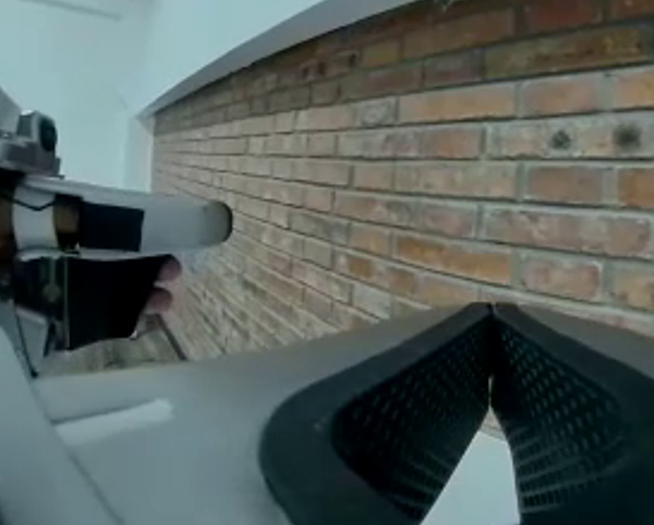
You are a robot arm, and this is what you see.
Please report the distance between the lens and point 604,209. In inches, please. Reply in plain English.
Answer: Looking through the camera, point 604,209 is about 12.4 inches away.
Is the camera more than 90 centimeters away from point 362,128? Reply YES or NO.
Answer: NO
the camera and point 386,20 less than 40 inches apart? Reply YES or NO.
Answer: YES
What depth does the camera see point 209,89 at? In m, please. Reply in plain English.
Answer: From the viewpoint of this photo, point 209,89 is 1.437 meters away.
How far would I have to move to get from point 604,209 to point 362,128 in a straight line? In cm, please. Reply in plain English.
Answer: distance from point 604,209 to point 362,128 is roughly 45.8 centimeters
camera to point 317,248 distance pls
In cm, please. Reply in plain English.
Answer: Point 317,248 is at a depth of 82.9 centimeters.
